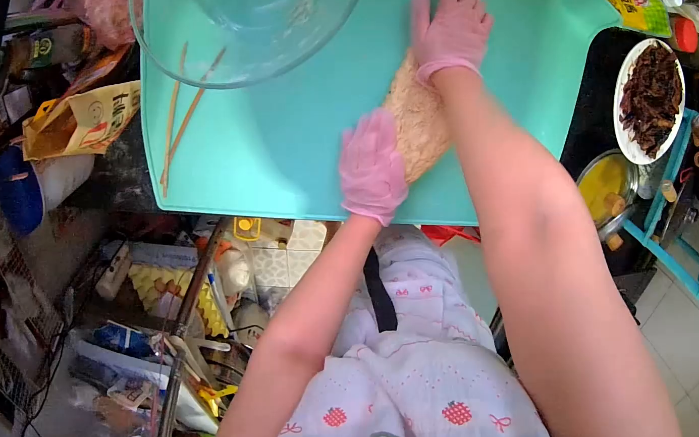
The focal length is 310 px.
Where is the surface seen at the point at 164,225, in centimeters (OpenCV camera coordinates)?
(-64.9, 3.4, 94.7)

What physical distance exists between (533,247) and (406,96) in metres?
0.260

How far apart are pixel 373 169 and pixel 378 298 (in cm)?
19.3

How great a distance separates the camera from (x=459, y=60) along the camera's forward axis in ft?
1.059

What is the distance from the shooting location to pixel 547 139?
0.422 meters

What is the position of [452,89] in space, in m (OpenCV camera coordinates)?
(0.114, -0.148, 0.319)

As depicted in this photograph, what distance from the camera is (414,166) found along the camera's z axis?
40.4 centimetres

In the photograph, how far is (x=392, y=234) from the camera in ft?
2.240

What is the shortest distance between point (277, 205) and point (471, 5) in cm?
39.2

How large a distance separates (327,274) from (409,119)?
0.747 feet

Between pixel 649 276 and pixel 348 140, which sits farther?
pixel 649 276

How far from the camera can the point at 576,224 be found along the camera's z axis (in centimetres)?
18.6

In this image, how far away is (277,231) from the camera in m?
1.145

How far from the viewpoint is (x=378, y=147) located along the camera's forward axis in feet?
1.258

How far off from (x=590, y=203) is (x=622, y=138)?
0.506ft

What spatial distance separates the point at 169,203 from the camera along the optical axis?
17.95 inches

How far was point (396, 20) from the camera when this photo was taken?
1.125ft

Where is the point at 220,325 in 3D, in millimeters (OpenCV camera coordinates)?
(-430, 347, 917)

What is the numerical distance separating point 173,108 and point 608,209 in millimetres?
758
